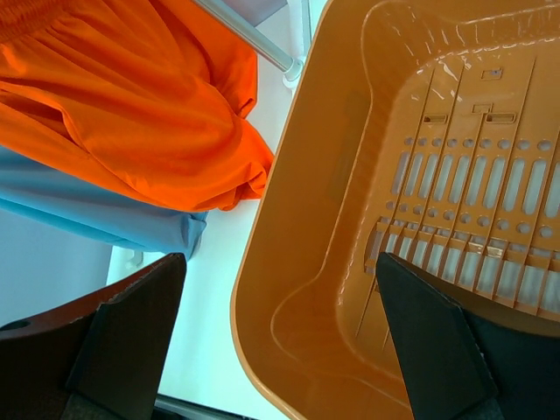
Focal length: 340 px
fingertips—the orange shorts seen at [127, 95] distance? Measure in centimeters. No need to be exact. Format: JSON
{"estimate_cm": 39}
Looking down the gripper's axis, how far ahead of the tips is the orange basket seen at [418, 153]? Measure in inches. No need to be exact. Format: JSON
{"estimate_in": 8}
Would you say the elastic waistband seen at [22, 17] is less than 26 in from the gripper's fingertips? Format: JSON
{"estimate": true}
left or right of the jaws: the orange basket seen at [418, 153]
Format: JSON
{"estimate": "right"}
